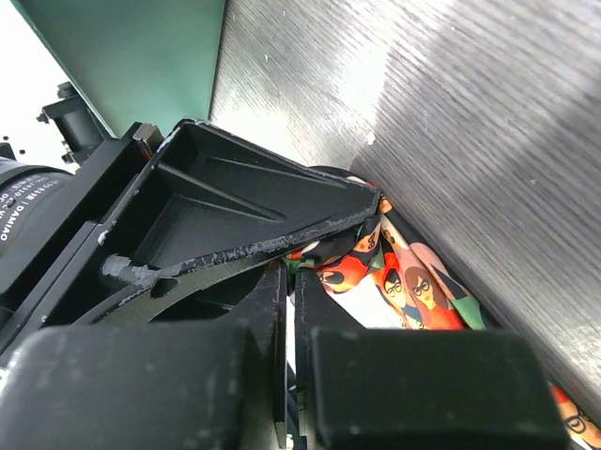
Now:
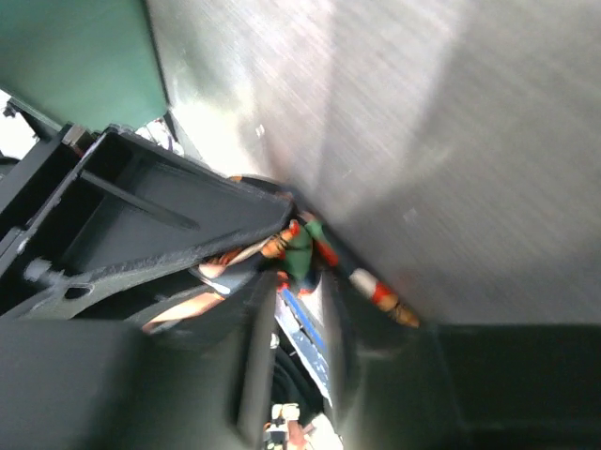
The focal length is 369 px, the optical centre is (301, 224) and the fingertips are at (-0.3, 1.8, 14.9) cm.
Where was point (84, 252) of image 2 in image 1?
[158, 250]
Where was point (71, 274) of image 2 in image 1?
[155, 268]
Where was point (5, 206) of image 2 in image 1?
[79, 201]
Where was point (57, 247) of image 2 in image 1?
[130, 245]
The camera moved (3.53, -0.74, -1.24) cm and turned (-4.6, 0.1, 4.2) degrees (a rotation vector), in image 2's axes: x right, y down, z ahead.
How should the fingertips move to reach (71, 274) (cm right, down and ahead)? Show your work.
Match in image 1: (155, 268)
Lens distortion: small
Without the rotation = (155, 268) rotated by (4.6, -0.1, -4.2) degrees = (158, 249)
Shift in x = 158 − 71 = 87 px
Pixels from centre = 158 − 301 = -143 px
Depth = (focal length × move right − pixels from centre × move ahead) / shift = (369 × 3.53 − (-143) × (-1.24)) / 87 = (1302.57 − 177.32) / 87 = 1125.25 / 87 = 12.9 cm
Right of the camera = (x − centre x) × depth / focal length = (71 − 301) × 12.9 / 369 = -8.0 cm
Down from the camera = (y − centre y) × depth / focal length = (274 − 224) × 12.9 / 369 = 1.7 cm
Offset = (right, down, depth) − fingertips = (-8.0, 1.7, 12.9) − (-0.3, 1.8, 14.9) = (-7.7, -0.1, -2.0) cm
Between the fingers? no
